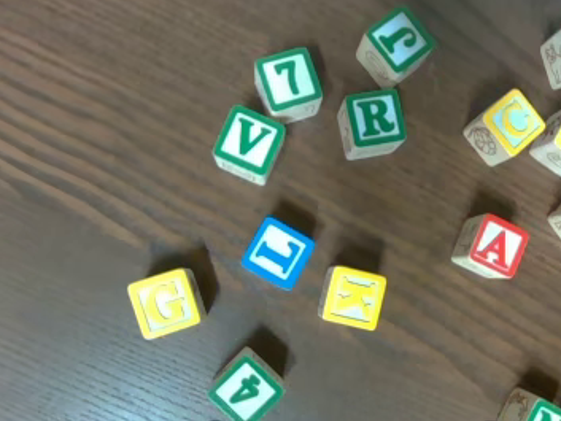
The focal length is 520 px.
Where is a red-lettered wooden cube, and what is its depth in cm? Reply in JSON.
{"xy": [490, 247], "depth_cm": 29.3}
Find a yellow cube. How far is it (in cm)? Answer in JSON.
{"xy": [164, 294], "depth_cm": 26.4}
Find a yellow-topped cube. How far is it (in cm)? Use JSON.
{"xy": [504, 131], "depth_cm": 29.5}
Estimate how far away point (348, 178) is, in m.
0.311
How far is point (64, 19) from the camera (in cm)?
28.6
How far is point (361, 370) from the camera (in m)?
0.311
